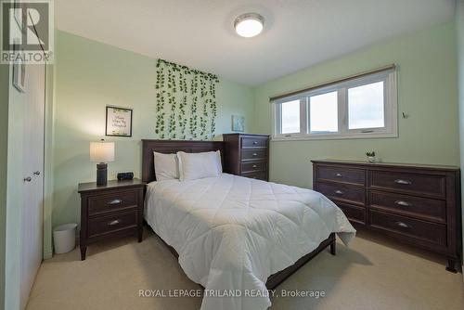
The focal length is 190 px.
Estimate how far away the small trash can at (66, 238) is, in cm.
195.4
